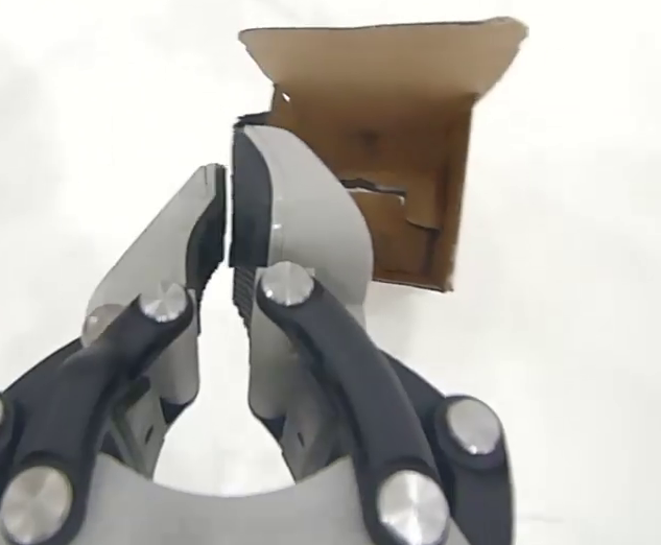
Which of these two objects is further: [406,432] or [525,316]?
[525,316]

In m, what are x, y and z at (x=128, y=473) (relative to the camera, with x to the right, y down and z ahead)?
(-0.027, 0.026, 0.067)

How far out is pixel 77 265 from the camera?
336mm

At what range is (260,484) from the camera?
1.076 feet

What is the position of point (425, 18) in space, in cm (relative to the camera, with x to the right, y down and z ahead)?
(5.8, -15.2, 29.4)

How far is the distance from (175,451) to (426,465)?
30.0 centimetres

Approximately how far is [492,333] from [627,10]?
19.7 cm

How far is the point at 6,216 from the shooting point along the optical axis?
0.341 meters

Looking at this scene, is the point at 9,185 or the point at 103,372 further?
the point at 9,185

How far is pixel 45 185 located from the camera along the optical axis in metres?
0.335

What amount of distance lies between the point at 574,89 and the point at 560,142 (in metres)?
0.032

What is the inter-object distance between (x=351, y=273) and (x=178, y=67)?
281 mm

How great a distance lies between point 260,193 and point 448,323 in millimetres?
230

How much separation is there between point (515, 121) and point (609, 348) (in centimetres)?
13.0

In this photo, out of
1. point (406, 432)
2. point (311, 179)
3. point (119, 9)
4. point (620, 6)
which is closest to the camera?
point (406, 432)

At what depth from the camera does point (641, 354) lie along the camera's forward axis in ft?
0.977

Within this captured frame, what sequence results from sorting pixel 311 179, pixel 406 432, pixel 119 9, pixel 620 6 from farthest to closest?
pixel 119 9
pixel 620 6
pixel 311 179
pixel 406 432

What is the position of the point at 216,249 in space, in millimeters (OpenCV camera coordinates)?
(-26, -5, 108)

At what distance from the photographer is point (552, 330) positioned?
302 mm

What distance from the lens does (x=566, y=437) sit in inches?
12.04

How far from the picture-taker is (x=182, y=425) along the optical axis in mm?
334

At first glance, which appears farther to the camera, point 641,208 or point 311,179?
point 641,208

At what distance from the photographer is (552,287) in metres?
0.300
